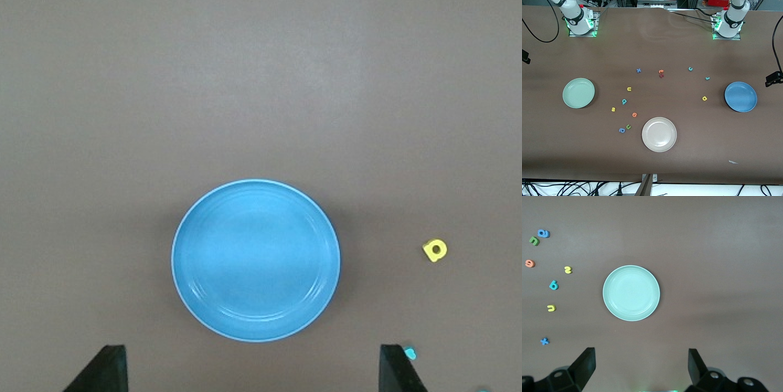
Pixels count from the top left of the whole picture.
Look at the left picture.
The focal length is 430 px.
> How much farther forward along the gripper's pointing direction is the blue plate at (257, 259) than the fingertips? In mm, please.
about 357 millimetres
